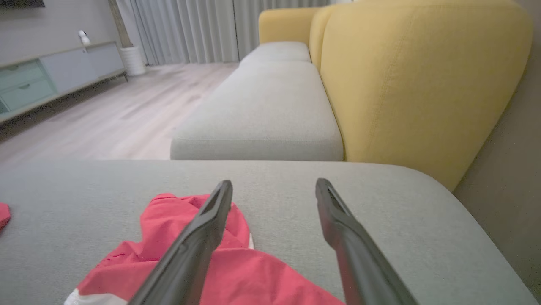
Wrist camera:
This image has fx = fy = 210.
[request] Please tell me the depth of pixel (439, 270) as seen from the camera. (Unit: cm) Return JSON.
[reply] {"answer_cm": 25.9}
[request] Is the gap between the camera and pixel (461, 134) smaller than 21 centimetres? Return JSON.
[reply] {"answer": false}
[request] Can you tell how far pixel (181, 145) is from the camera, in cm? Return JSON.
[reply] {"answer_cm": 66.2}
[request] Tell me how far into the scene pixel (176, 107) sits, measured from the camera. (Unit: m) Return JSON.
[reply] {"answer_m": 1.838}
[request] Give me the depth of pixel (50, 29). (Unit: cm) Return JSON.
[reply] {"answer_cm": 203.2}
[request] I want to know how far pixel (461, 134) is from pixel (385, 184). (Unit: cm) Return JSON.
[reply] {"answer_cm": 26.0}
